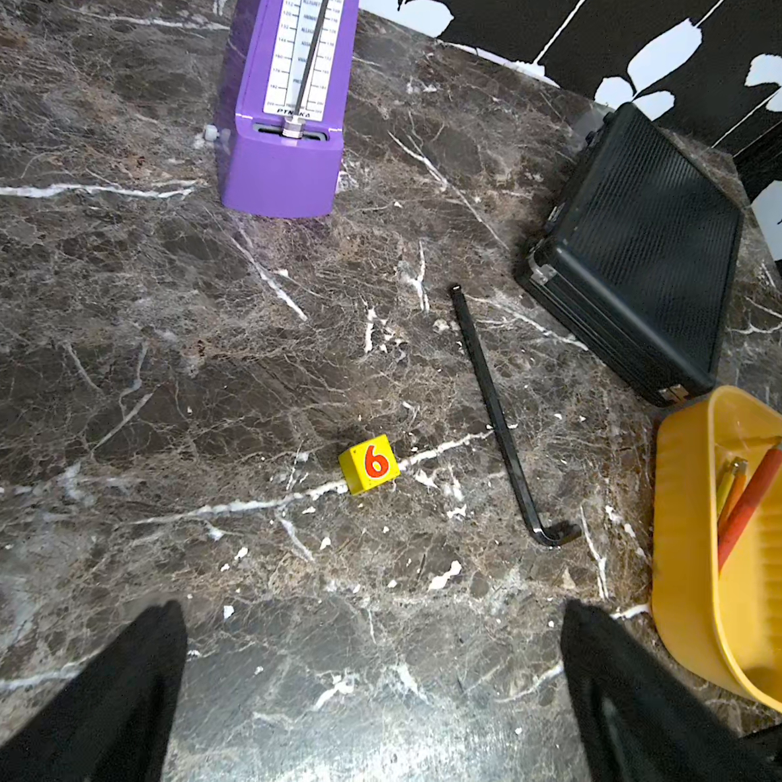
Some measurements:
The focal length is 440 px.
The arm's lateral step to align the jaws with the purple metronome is 0.055 metres left.
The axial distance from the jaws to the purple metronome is 0.266 metres.
